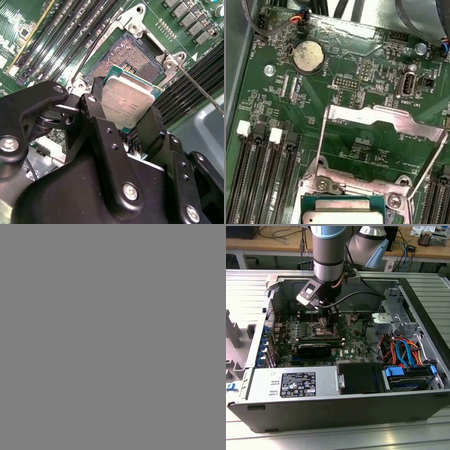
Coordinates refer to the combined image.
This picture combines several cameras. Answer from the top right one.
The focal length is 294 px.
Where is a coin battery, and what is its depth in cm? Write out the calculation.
Location: (307, 57)
Edge pixels: (300, 43), (317, 69)
Size in the image = sqrt((317 - 300)^2 + (69 - 43)^2) = 31 px
True size: about 2.0 cm
Depth = focal length * true size / size in the image = 294 * 2.0 / 31 = 19.0 cm
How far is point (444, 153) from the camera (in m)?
0.188
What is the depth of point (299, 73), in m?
0.195
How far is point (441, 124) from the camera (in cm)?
18.9
